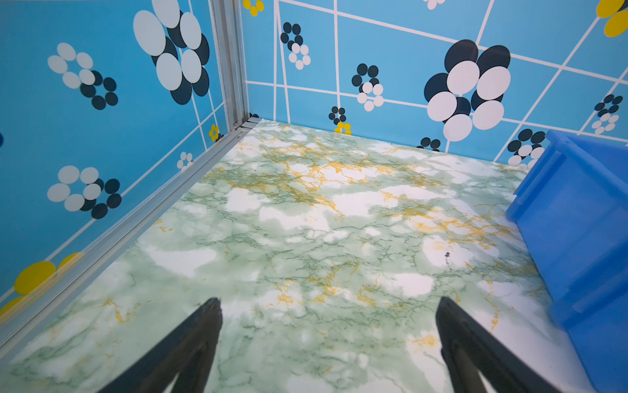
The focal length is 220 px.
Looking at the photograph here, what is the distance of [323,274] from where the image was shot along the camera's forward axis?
213mm

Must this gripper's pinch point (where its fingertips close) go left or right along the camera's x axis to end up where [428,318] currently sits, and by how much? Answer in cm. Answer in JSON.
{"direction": "right", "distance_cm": 9.0}

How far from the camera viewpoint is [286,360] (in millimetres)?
160

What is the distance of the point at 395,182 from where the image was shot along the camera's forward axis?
0.343 meters

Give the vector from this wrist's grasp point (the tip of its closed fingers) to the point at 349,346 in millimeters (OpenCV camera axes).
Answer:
(18, 68, 76)

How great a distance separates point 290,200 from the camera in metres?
0.286

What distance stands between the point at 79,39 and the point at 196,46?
16.6cm

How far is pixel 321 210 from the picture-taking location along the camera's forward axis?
0.279 metres

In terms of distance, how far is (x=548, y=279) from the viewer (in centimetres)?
22.6

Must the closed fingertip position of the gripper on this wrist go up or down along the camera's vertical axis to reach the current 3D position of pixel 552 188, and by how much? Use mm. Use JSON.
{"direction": "up", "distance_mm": 44}

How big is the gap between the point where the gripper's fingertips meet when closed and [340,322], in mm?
106

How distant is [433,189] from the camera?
0.340m

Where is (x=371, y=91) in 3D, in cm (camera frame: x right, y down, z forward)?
(9.1, -17.3, 44.6)

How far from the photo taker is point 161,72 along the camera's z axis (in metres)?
0.301

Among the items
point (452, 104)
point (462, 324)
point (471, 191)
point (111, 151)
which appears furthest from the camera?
point (452, 104)

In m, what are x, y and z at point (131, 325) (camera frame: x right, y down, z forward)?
(-0.148, 0.101, 0.167)

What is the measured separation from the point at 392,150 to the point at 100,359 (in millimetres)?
429

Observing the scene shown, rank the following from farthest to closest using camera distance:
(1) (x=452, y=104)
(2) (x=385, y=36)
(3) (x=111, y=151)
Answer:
(1) (x=452, y=104)
(2) (x=385, y=36)
(3) (x=111, y=151)

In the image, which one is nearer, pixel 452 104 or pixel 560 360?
pixel 560 360

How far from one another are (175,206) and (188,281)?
10.1cm

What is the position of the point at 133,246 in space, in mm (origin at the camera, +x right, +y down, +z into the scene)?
(-190, 58, 215)

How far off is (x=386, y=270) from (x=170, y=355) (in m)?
0.194

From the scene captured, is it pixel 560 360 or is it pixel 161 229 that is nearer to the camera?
pixel 560 360

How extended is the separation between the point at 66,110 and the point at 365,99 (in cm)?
42.1

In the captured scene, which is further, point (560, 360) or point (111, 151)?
point (111, 151)

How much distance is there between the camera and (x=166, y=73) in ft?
1.015

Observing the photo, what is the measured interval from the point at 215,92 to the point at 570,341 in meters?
0.561
